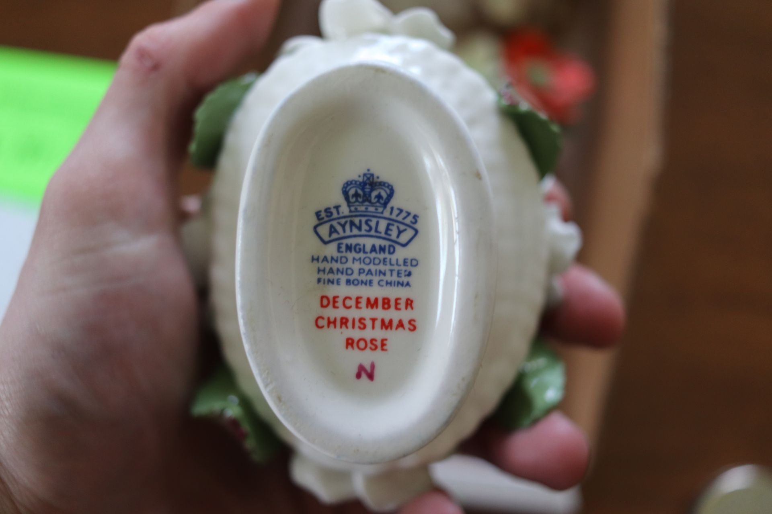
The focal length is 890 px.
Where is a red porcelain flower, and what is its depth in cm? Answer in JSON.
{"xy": [547, 75], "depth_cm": 23.9}
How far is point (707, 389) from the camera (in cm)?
21.0
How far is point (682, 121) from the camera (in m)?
0.227
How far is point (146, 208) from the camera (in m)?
0.139
